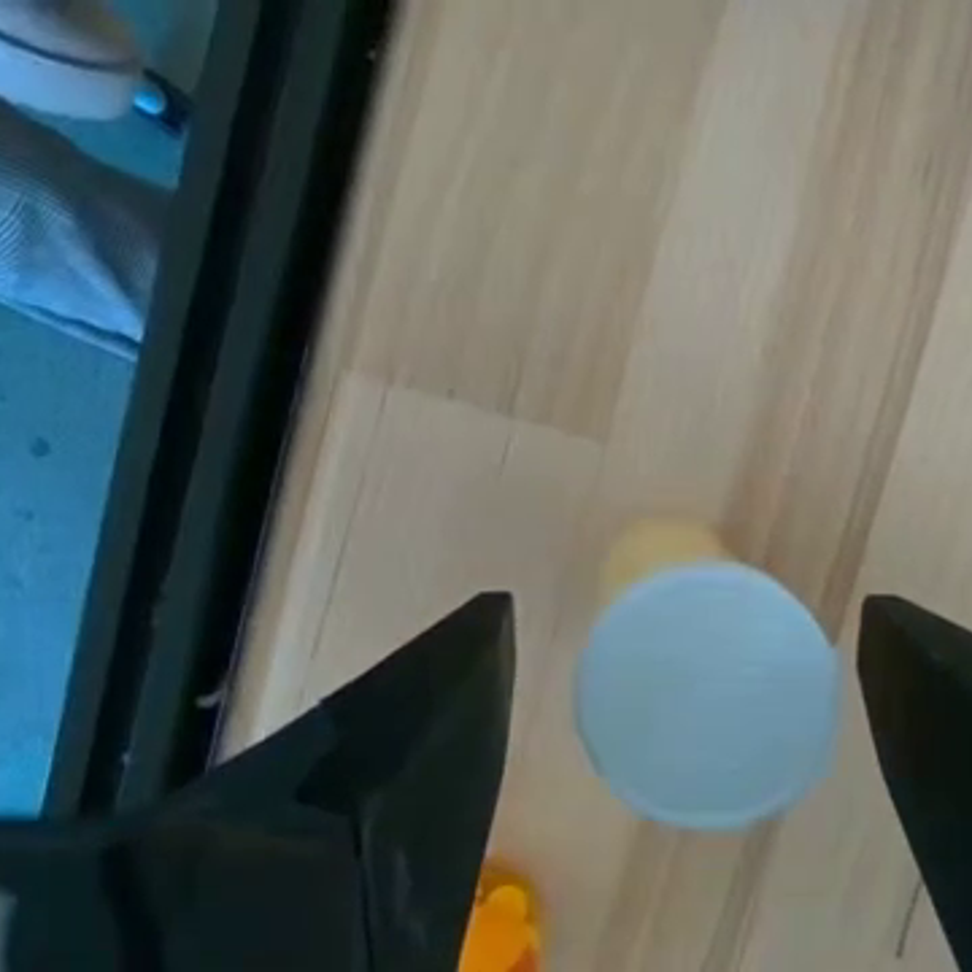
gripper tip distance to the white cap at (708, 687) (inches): 0.8
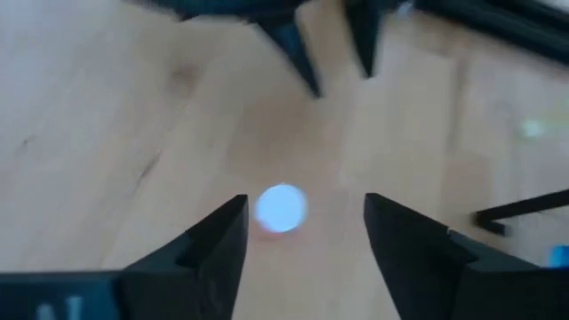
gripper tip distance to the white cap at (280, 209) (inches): 2.0
